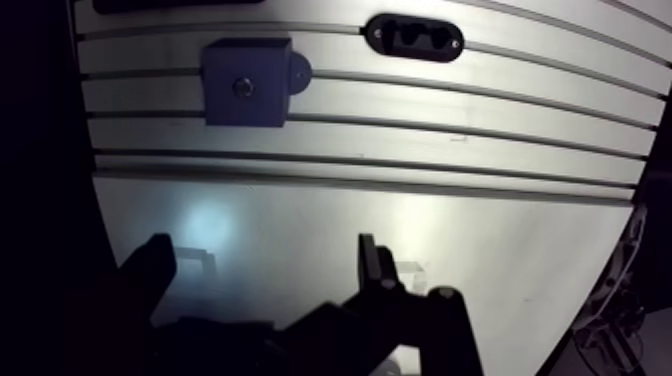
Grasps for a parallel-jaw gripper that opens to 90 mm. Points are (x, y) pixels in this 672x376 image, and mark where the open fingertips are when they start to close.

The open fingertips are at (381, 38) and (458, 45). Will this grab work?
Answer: Yes

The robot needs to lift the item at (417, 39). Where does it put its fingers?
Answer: [[421, 20], [422, 68]]

